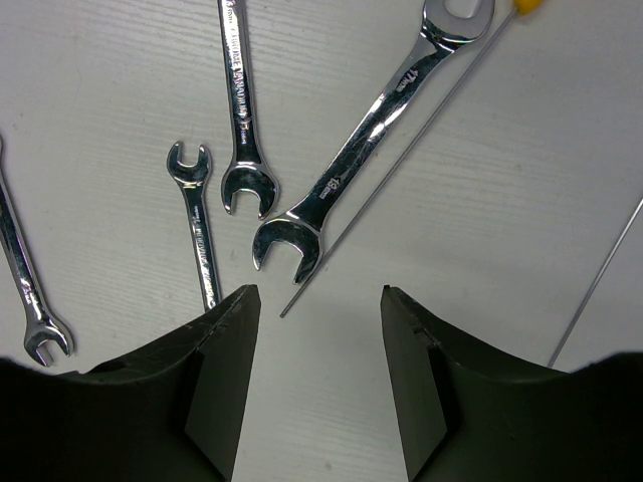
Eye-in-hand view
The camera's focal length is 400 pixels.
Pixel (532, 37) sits 19 cm from the camera.
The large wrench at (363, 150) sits 21 cm from the camera.
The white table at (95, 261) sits 23 cm from the camera.
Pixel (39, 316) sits 24 cm from the camera.
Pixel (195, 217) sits 22 cm from the camera.
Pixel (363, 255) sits 22 cm from the camera.
